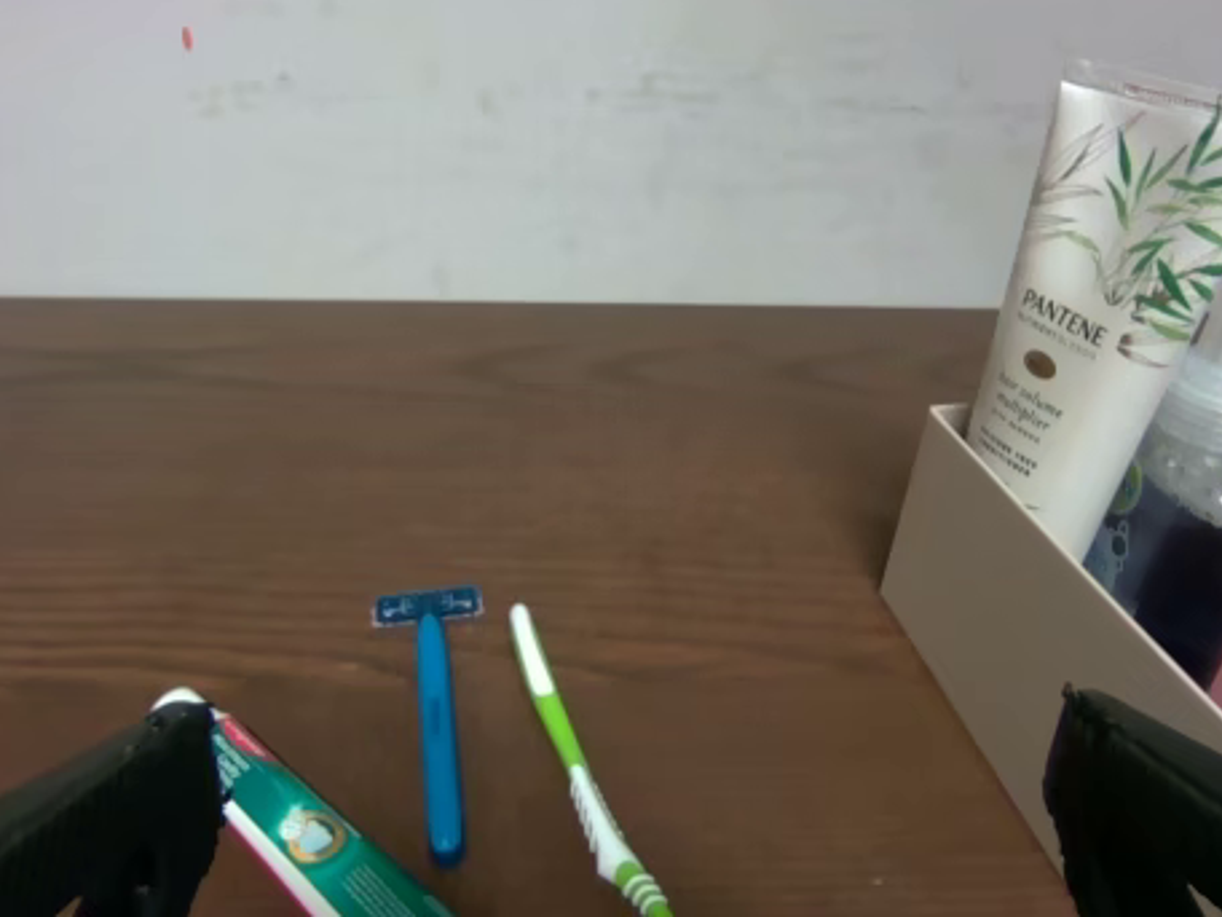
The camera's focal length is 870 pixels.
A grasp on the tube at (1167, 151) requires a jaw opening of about 6 cm.
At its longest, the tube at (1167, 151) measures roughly 12 cm.
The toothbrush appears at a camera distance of 25 cm.
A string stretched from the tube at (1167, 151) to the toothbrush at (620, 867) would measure 25 cm.
